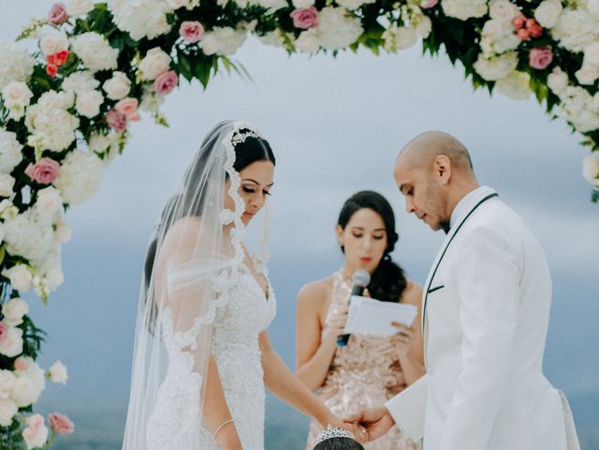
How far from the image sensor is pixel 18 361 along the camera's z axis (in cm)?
482

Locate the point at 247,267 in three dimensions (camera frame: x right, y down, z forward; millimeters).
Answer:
(-285, 234, 4586)

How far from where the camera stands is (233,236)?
436cm

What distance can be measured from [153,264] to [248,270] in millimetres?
539

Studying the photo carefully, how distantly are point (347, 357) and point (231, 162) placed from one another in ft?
8.77

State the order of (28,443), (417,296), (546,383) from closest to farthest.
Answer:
(546,383) → (28,443) → (417,296)

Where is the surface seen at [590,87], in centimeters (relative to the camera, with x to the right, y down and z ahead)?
(172, -81, 493)

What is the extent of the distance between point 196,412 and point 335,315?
2721 millimetres

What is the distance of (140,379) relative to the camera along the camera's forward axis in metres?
4.54

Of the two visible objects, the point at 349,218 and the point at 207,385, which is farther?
the point at 349,218

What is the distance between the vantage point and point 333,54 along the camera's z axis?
17.1 feet

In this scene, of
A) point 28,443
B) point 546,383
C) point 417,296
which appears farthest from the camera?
point 417,296

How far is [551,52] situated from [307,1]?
1492 mm

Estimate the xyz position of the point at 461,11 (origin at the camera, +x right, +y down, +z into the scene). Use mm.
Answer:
(961, -1260, 4938)

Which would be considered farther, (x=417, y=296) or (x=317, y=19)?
(x=417, y=296)

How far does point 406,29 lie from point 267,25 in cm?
85

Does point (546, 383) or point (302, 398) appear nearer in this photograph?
point (546, 383)

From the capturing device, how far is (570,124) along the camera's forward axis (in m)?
4.98

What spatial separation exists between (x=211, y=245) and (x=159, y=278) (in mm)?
333

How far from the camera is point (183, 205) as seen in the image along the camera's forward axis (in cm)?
449

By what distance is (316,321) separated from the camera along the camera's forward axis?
22.3 feet

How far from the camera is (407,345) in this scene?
6.51m

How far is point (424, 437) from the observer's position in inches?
163
